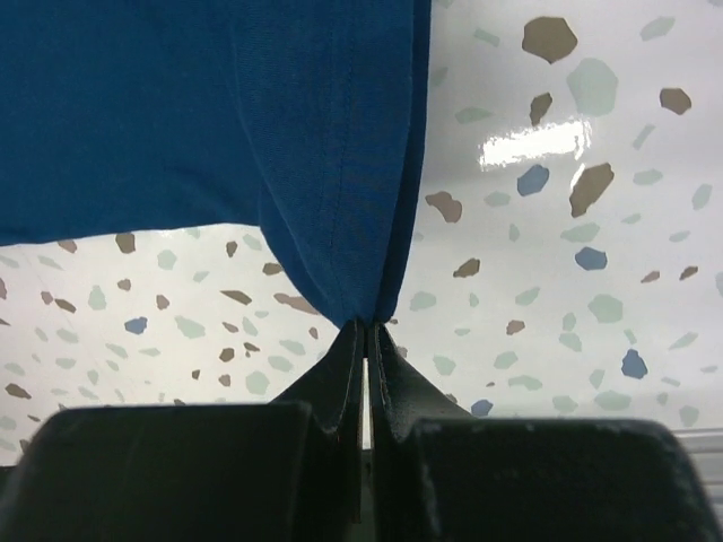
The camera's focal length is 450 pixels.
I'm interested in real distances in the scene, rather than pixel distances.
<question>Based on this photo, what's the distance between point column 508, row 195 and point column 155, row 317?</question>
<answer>22.0cm</answer>
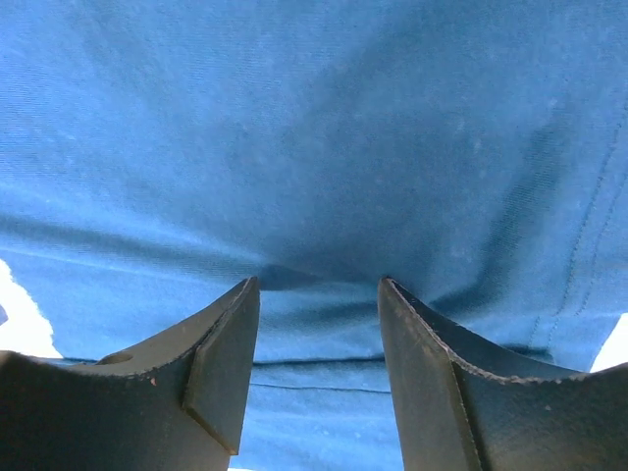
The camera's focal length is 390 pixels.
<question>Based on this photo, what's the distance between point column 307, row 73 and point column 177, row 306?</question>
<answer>12.1cm</answer>
